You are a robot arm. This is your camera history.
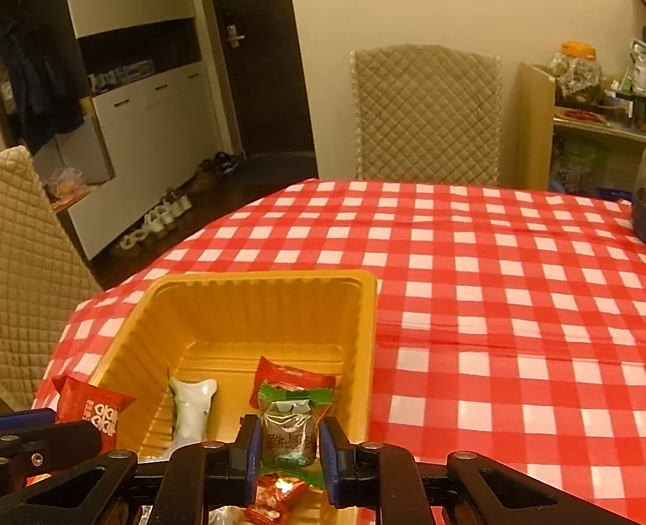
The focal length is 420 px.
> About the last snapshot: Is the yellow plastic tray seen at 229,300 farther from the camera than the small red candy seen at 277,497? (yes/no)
yes
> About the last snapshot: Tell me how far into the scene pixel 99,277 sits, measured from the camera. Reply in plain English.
Close to 211.3 centimetres.
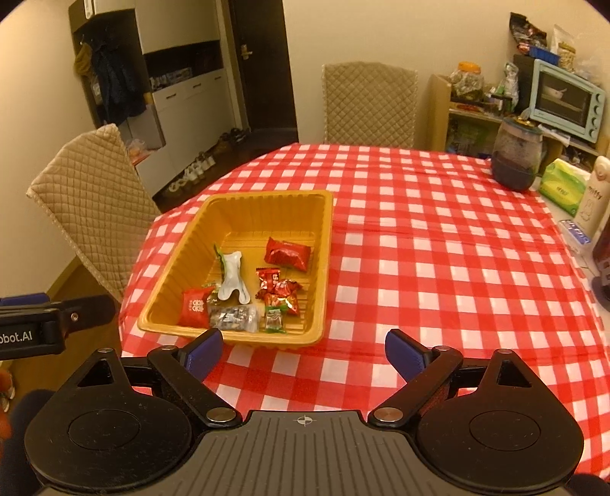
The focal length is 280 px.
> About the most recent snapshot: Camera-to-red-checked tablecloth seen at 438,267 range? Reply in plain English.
Around 39.7 centimetres.
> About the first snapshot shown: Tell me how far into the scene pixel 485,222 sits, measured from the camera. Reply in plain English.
Maybe 57.1 centimetres.
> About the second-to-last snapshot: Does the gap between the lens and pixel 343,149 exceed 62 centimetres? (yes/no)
yes
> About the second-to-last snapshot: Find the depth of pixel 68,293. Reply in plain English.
Approximately 93.2 centimetres.
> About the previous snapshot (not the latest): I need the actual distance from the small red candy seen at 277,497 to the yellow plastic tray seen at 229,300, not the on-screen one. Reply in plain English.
Roughly 19.9 centimetres in a straight line.
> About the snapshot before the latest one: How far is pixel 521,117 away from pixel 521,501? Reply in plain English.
About 142.4 centimetres apart.
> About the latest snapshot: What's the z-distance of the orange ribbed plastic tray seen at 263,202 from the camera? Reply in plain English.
It's about 46.5 centimetres away.
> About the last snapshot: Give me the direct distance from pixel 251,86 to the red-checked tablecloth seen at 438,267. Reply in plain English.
Roughly 336.2 centimetres.
